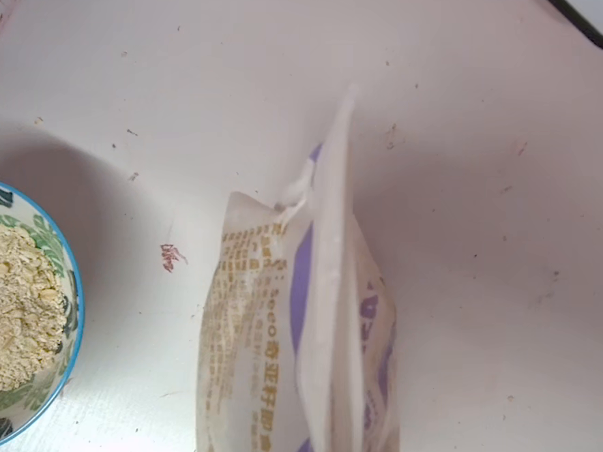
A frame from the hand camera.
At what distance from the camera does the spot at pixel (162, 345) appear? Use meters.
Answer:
0.269m.
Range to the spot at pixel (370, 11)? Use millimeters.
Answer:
304mm.
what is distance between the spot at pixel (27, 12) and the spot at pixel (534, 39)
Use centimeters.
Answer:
31.6cm.
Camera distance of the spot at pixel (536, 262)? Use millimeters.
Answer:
285mm.
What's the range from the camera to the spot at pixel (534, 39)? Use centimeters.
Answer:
30.5cm.
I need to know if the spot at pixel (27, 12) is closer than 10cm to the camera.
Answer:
No.
